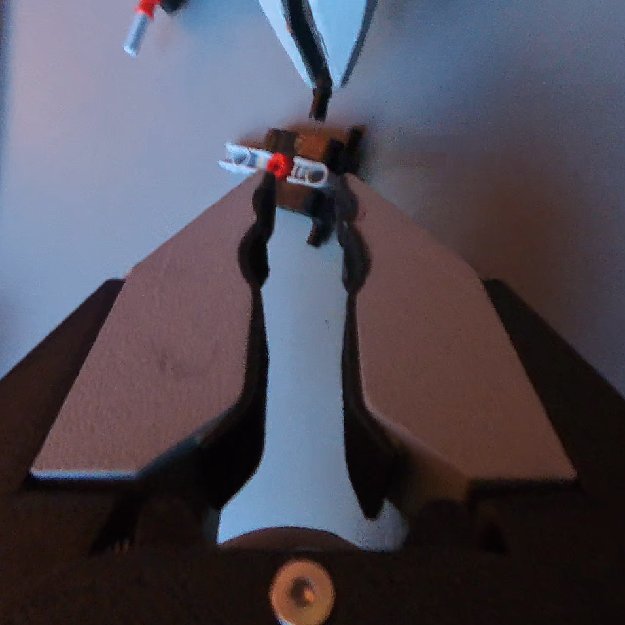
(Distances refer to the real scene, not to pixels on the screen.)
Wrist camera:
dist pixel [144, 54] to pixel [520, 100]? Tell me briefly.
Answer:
roughly 149 mm
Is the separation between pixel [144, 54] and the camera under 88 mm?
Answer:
No.
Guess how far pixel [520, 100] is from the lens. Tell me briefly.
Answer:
Approximately 146 mm.
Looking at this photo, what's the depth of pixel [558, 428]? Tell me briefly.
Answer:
Roughly 73 mm.
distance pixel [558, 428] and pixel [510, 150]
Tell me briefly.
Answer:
Around 99 mm, point to point.
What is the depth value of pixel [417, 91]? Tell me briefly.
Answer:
Maybe 158 mm.
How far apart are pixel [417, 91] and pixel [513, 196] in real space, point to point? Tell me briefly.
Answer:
About 45 mm apart.
